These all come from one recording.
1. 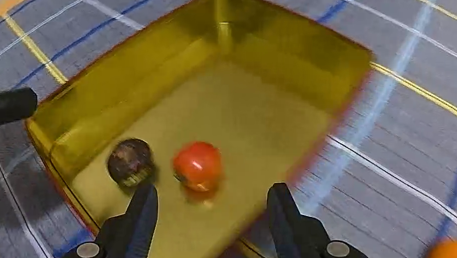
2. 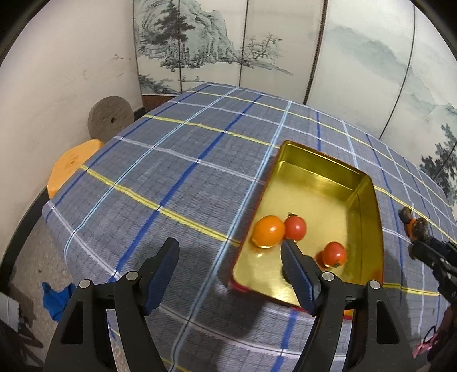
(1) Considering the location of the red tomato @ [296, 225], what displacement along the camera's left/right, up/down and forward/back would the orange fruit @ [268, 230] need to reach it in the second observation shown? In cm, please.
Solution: 3.5 centimetres to the right, 0.3 centimetres up and 0.9 centimetres forward
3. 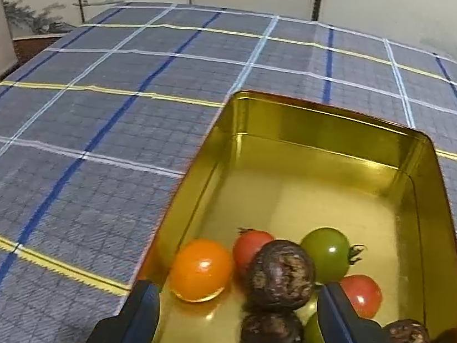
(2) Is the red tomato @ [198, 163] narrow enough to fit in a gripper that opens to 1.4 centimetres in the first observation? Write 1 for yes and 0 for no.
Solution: 0
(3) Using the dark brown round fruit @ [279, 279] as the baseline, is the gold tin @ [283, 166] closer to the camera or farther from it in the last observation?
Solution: Farther
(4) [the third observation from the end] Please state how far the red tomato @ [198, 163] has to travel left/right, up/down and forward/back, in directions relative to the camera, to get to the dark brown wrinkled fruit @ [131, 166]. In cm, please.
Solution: 4.6 centimetres to the left, 0.4 centimetres down and 0.8 centimetres forward
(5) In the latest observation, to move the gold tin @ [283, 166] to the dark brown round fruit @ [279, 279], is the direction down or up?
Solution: Down
